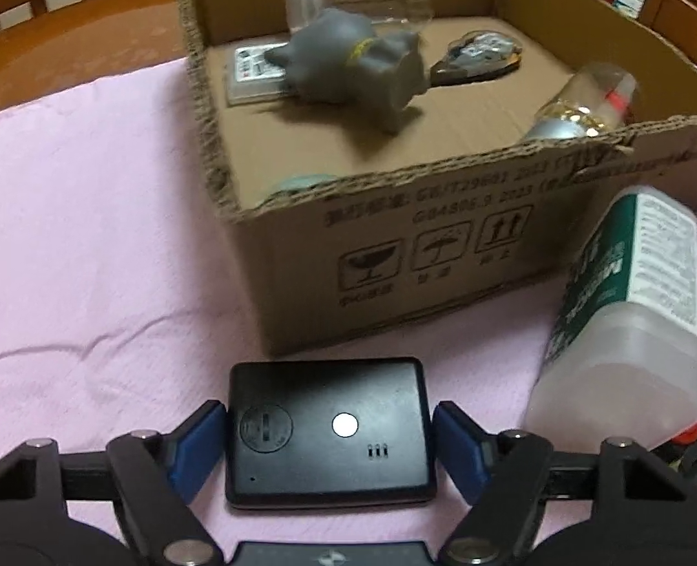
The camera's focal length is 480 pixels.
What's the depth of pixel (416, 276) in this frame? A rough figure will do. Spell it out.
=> Sixteen centimetres.
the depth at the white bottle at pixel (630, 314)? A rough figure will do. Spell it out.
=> Eleven centimetres.
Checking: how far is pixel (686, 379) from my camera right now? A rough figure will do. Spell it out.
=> Ten centimetres.
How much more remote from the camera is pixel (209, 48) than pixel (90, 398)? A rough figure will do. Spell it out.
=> Thirteen centimetres.
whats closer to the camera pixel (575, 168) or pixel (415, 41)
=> Pixel (575, 168).
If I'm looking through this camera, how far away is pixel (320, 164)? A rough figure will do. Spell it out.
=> Twenty-one centimetres.
